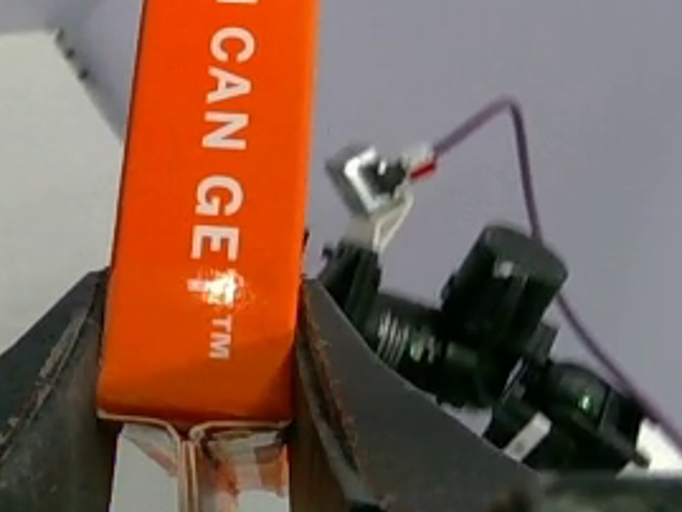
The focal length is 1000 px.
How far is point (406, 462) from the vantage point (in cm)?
8.2

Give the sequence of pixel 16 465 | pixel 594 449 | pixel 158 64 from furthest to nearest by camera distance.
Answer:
pixel 594 449 → pixel 158 64 → pixel 16 465

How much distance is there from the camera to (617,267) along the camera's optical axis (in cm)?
94.5

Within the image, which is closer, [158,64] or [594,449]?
[158,64]

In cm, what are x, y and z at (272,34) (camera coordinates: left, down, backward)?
(0.9, -3.0, -13.3)

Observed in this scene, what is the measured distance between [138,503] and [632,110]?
1.792 ft

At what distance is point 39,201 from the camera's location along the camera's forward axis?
3.062ft

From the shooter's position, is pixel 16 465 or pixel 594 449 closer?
pixel 16 465

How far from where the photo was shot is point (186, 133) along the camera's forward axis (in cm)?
12.8

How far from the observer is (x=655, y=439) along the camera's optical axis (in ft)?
2.074

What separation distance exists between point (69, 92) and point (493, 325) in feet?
2.106

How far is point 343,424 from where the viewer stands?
0.090 meters

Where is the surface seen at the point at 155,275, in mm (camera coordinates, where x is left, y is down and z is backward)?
(23, 2, -123)

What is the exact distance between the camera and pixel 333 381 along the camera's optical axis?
0.101 metres

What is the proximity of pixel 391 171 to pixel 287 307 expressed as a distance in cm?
48.9

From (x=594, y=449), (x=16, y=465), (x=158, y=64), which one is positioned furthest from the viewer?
(x=594, y=449)

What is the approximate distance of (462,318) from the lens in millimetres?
604

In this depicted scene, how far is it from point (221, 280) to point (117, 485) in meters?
0.748

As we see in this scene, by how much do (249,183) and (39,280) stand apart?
0.796 meters

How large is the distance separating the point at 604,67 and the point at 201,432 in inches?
33.34

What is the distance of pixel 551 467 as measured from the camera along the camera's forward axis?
59.9 cm

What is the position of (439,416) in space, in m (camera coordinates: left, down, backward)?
(-0.009, 0.015, -0.094)
